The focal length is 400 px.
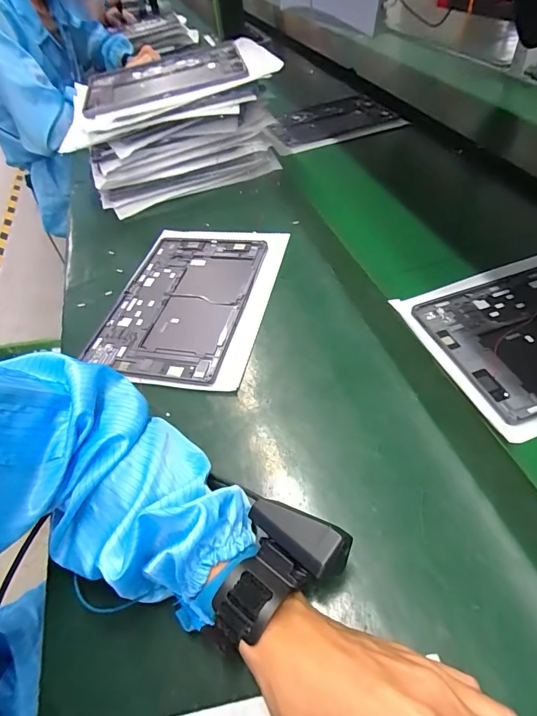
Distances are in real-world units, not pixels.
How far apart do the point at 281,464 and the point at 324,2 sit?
129.2 cm

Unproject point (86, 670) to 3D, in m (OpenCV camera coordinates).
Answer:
(-0.126, 0.217, 0.273)

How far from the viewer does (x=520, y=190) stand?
0.700m

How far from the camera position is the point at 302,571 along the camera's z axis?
0.819 ft

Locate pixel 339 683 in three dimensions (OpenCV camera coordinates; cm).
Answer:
(3.7, 16.9, 20.3)

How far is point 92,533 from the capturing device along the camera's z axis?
0.945ft

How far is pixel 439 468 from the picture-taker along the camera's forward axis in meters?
0.323

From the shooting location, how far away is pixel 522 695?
232 mm

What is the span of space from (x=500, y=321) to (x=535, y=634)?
0.982ft

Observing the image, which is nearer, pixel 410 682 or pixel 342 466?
pixel 410 682

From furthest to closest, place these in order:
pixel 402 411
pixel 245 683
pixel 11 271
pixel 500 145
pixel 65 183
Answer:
pixel 11 271 > pixel 65 183 > pixel 500 145 > pixel 402 411 > pixel 245 683

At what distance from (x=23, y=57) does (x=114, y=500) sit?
3.579 ft

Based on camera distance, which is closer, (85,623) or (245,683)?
(245,683)

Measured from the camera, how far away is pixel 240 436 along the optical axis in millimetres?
377

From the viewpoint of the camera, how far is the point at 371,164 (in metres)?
0.855

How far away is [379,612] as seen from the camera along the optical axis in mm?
274

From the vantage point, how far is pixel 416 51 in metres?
1.218

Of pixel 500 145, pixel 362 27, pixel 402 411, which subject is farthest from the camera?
pixel 362 27

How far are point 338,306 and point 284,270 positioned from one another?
0.107m

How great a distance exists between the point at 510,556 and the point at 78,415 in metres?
0.327

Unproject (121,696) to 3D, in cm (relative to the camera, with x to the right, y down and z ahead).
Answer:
(-9.7, 22.2, 25.8)

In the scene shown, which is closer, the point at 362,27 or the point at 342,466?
the point at 342,466

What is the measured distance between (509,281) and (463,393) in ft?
0.635
